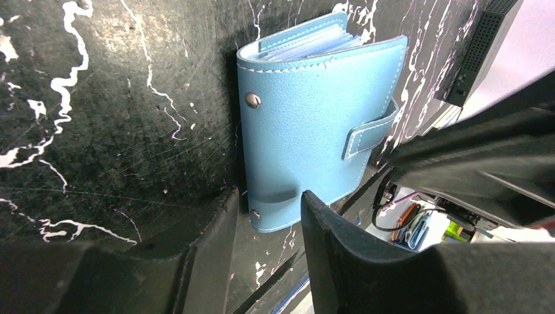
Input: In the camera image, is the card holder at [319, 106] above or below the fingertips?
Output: In the camera image, the card holder at [319, 106] is above the fingertips.
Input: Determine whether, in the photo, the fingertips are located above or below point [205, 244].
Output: The fingertips appear above point [205, 244] in the photo.
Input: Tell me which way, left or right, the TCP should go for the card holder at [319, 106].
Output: Right, no doubt.
